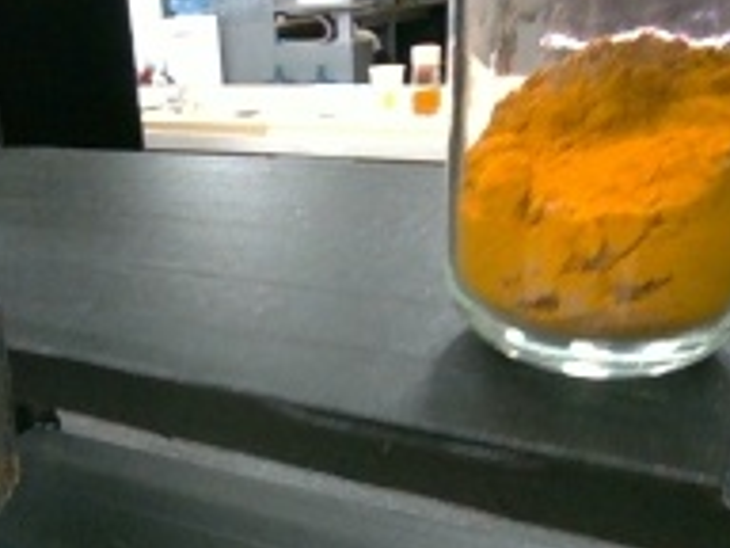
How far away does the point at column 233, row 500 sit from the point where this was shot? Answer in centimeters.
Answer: 38.9 centimeters.
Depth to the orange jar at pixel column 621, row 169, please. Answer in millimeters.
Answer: 156 millimeters.
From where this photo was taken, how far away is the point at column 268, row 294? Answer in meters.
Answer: 0.217 meters.
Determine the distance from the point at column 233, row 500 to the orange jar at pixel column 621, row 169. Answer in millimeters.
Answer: 287 millimeters.
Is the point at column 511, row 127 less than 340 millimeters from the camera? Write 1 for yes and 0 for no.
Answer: 1
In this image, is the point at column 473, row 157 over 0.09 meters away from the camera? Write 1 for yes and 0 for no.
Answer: 1
